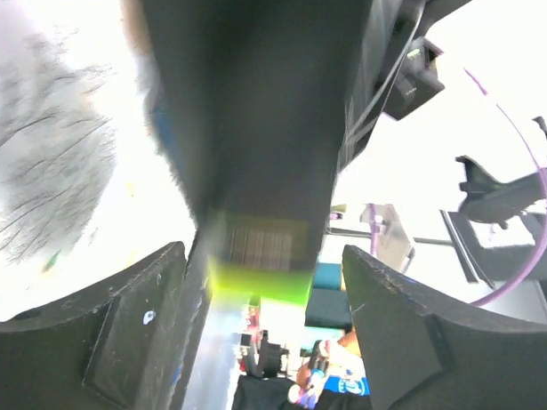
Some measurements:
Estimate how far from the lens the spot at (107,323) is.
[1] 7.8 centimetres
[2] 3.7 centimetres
1
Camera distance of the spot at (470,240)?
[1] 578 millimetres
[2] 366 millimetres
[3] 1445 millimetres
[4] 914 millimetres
4
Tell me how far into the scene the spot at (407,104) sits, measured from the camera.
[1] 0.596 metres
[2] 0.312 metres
2
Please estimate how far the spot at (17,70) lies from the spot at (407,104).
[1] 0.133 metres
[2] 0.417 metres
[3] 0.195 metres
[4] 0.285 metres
4
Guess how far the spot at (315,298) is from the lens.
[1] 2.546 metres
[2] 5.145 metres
1
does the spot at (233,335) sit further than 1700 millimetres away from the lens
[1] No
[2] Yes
1
